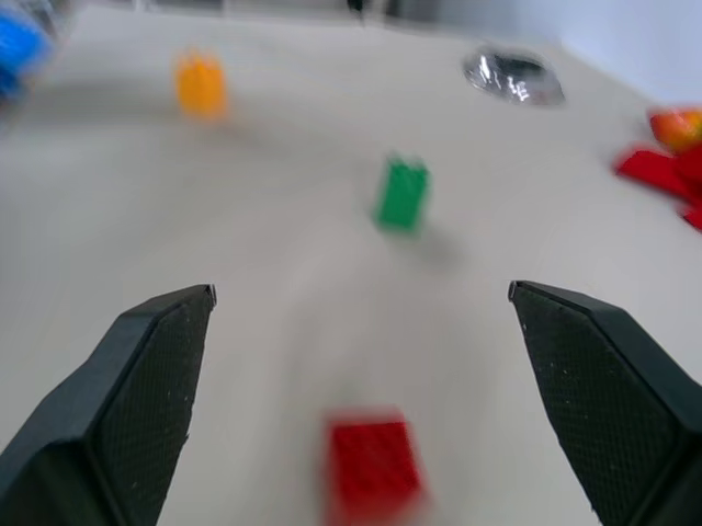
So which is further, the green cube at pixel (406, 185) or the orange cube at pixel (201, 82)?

the orange cube

